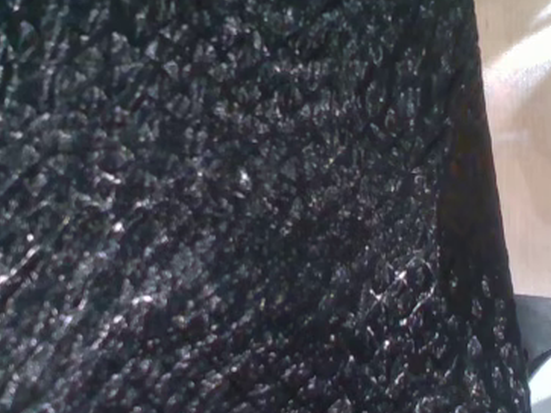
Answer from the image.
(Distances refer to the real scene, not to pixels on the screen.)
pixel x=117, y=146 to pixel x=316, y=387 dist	3 inches
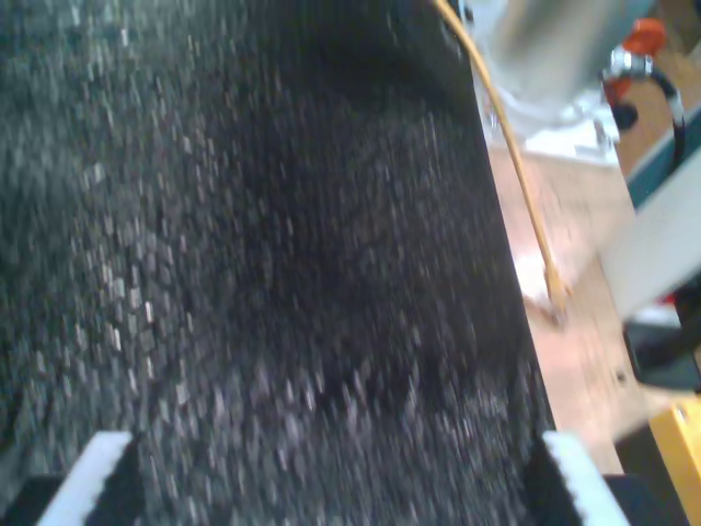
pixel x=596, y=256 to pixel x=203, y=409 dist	13 inches
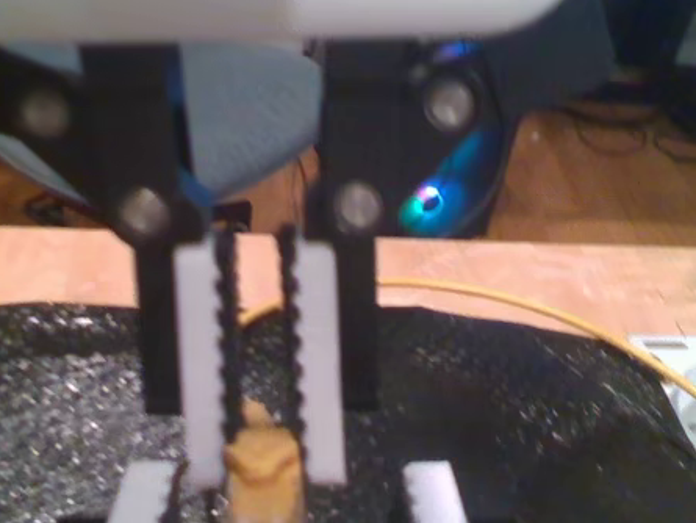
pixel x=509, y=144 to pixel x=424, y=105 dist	72 inches
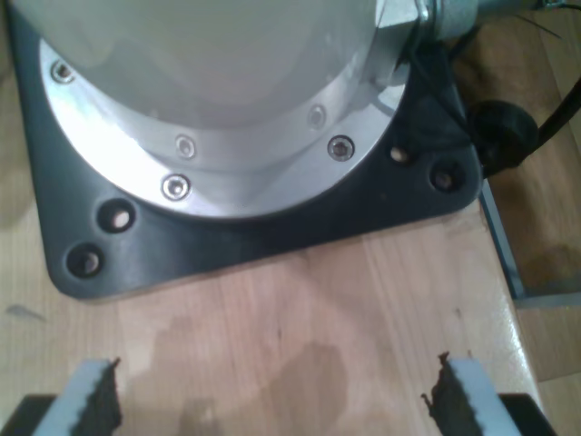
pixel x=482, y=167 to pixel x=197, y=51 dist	5 inches
